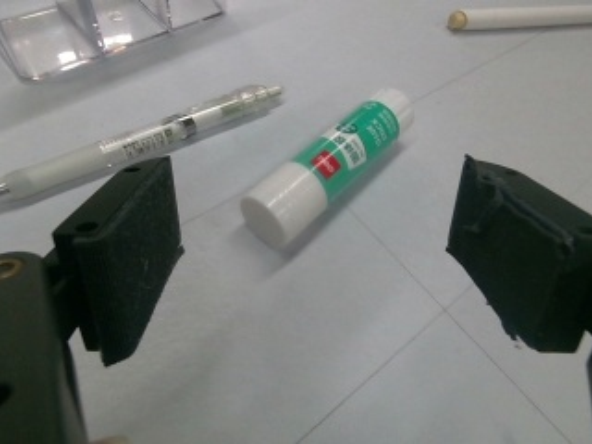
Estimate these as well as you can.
Question: how far apart the spot at pixel (256, 67) and the glue stick at (330, 161)
In millimeters, please. Return JSON.
Answer: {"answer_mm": 96}

Question: For the spot at pixel (232, 422) and the glue stick at (330, 161), whose distance to the camera is larger? Return JSON.
Answer: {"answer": "glue stick at (330, 161)"}

Question: Report the depth value at the spot at pixel (178, 265). In millimeters, please. Return JSON.
Answer: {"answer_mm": 158}

Question: Tell me how far into the scene the spot at pixel (365, 135) sits, measured from the camera. In millimeters, please. Return JSON.
Answer: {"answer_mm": 177}

Question: What's the depth of the spot at pixel (65, 95) in this frame in millimeters? Return JSON.
Answer: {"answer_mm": 198}

